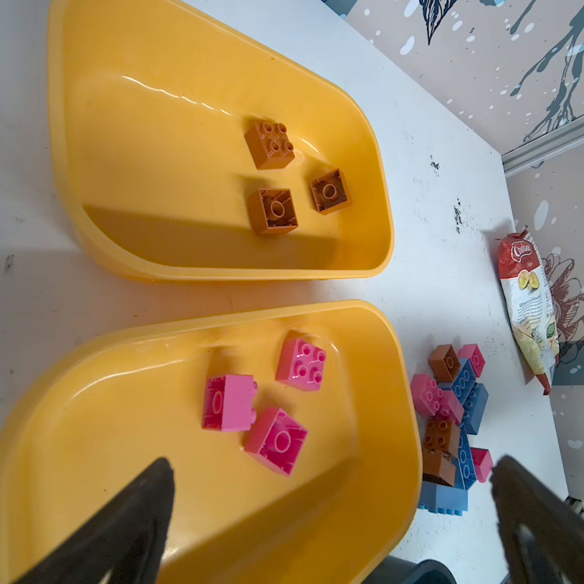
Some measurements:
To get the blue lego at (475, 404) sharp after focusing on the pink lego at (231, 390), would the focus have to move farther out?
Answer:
yes
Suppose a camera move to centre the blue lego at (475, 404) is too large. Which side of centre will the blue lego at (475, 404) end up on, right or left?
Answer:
left
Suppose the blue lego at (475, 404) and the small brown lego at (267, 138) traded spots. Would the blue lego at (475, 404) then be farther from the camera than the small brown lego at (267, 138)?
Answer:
no
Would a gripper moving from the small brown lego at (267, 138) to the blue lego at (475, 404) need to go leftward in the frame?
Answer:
no
